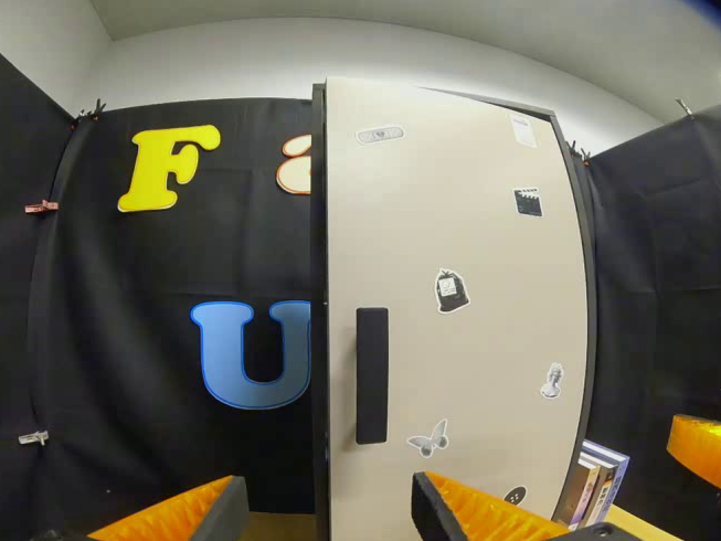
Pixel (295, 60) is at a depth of 39.4 inches.
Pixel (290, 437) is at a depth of 30.2 inches.
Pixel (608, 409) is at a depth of 31.4 inches.
